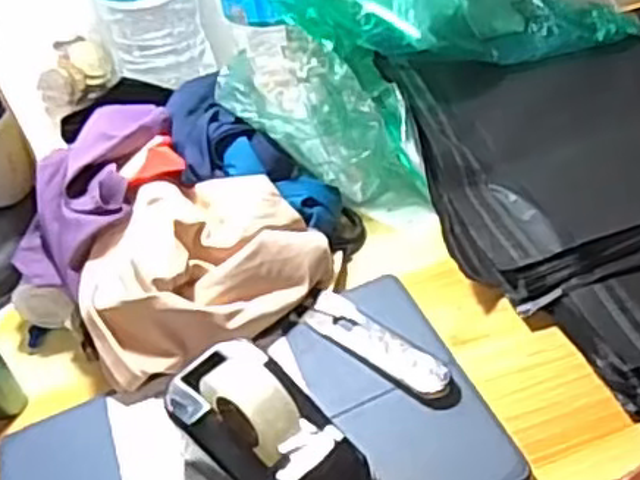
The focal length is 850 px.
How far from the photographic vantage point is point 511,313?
1.640 feet

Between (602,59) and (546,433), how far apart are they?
0.350 meters

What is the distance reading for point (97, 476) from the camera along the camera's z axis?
450 mm

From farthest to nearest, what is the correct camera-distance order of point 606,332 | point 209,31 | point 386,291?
point 209,31 → point 386,291 → point 606,332

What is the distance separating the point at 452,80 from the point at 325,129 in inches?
5.88

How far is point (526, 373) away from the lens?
0.471 m

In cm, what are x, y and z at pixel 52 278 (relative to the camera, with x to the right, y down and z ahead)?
(-15.5, 2.2, 52.0)

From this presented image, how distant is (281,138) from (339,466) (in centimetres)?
22.1

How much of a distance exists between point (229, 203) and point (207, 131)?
48mm

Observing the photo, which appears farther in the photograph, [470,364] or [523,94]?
[523,94]

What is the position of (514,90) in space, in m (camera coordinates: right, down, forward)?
(0.149, -0.114, 0.635)

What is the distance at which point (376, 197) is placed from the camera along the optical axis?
0.583 meters

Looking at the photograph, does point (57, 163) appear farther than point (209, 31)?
No

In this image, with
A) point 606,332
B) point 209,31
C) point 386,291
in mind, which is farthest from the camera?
point 209,31

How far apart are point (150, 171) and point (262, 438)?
0.179 metres

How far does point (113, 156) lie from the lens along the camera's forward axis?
52.7 cm

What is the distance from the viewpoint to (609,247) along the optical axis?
0.500m

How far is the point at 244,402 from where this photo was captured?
40.6 cm

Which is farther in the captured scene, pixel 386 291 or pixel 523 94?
pixel 523 94

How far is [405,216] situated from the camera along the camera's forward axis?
0.574 m

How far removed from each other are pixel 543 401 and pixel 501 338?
1.94 inches

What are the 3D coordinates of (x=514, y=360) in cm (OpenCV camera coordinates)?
(11.2, 6.9, 47.8)

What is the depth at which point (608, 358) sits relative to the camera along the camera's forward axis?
449 mm
